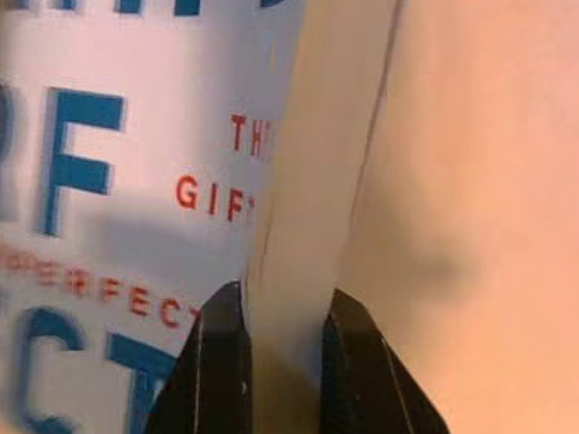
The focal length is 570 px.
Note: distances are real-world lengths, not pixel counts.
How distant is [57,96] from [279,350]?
103mm

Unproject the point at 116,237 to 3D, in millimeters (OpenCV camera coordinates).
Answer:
(-45, 5, 146)

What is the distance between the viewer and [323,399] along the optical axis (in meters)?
0.088

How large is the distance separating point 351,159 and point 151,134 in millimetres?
70

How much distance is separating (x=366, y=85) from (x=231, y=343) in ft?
0.144

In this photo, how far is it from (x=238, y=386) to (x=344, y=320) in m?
0.021

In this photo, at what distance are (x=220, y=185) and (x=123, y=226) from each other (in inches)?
1.19

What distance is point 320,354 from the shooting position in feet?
0.292

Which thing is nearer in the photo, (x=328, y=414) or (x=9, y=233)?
(x=328, y=414)

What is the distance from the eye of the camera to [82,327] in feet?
0.501

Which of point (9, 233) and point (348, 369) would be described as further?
point (9, 233)

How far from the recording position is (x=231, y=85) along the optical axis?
0.434 ft

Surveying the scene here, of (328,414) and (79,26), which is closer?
(328,414)

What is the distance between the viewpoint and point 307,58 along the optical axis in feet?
0.286

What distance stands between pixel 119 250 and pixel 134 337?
2.3cm

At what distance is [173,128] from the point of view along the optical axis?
0.139m

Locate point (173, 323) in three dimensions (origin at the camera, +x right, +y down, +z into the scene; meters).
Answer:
(-0.029, 0.026, 0.141)

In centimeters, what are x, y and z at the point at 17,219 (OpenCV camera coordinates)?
(-7.8, 0.1, 15.9)

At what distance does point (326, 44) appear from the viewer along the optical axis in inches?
3.45

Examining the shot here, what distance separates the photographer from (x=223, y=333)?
0.082 meters

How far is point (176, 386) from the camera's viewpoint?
0.247ft
